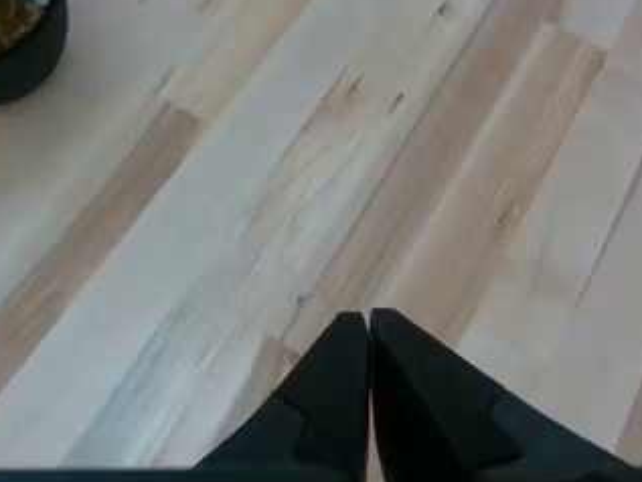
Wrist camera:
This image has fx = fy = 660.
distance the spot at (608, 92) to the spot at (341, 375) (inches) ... 15
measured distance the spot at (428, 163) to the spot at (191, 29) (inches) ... 7
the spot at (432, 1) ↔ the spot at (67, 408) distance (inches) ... 13
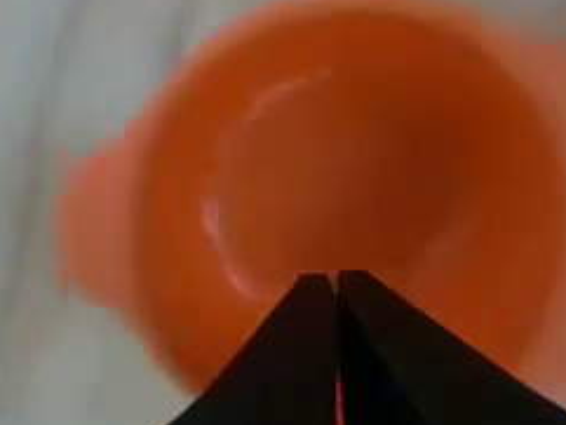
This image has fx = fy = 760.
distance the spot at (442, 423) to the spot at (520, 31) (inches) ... 3
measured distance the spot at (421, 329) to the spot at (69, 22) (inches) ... 3
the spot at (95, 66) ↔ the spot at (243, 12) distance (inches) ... 1
